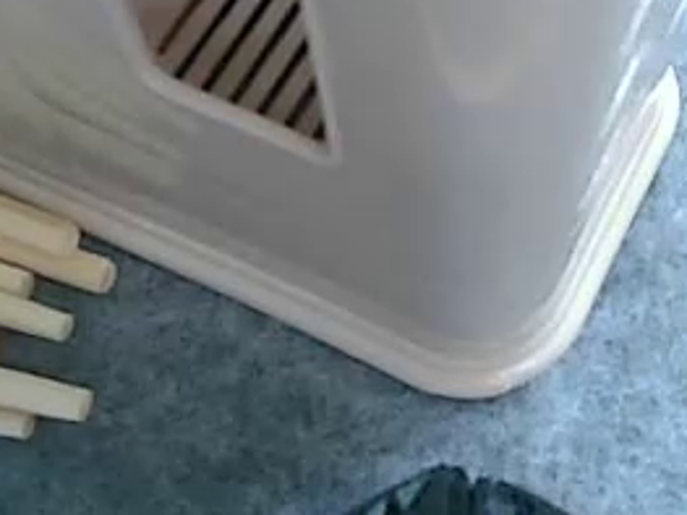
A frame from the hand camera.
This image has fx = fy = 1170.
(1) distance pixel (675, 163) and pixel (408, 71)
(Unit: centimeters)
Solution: 9.6 cm
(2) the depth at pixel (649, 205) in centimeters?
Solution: 18.2 cm
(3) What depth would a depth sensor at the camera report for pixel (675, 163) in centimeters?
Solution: 18.5 cm
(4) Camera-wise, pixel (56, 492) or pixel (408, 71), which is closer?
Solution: pixel (408, 71)
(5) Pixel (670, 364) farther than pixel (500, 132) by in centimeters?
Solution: 6.3 cm
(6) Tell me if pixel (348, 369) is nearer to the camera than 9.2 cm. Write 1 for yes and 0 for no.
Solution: 0
